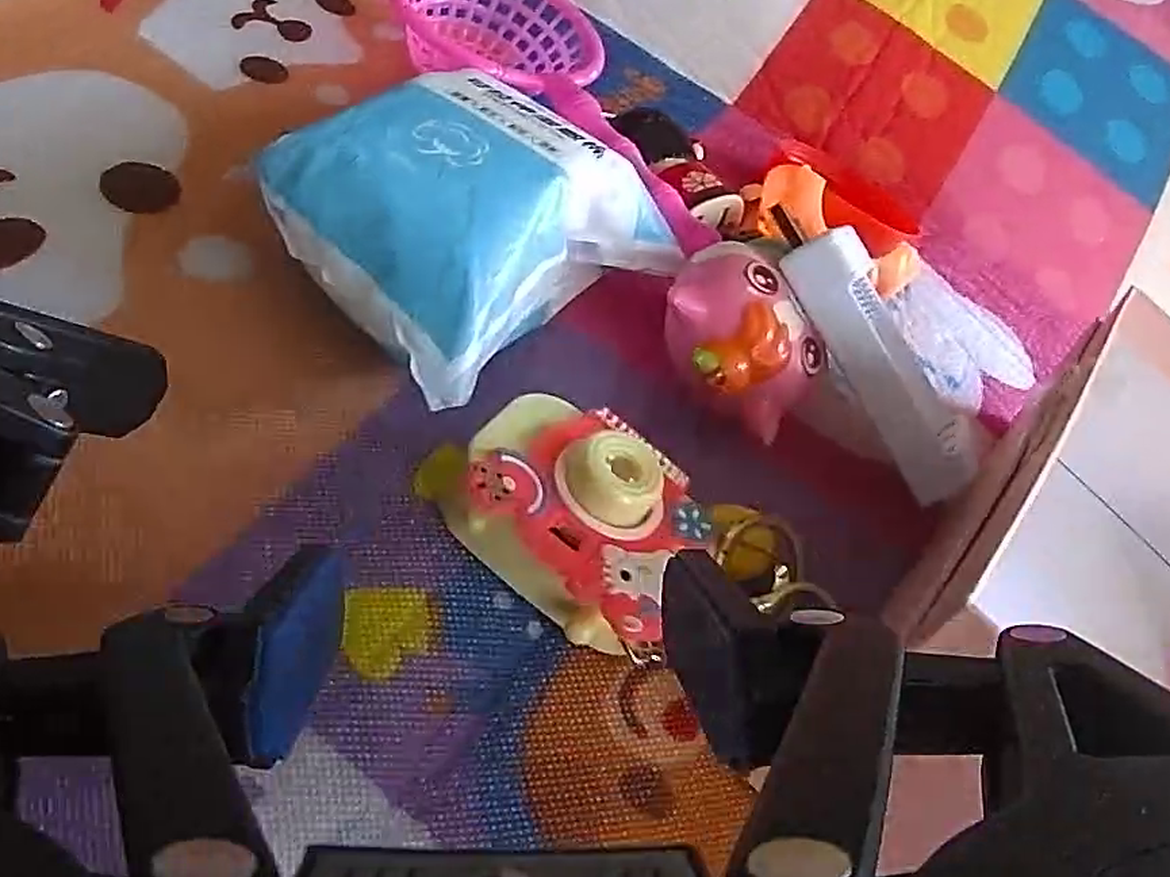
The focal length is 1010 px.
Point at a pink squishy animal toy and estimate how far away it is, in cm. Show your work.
Pixel: (741, 337)
Opposite edges: (673, 282), (811, 382)
Size in pixels = √((811 − 673)² + (382 − 282)²) = 170 px
True size ≈ 4.5 cm
Depth = focal length × true size ÷ size in pixels = 1010 × 4.5 ÷ 170 = 26.7 cm
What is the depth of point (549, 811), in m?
0.172
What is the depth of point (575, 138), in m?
0.262
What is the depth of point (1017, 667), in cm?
8.0
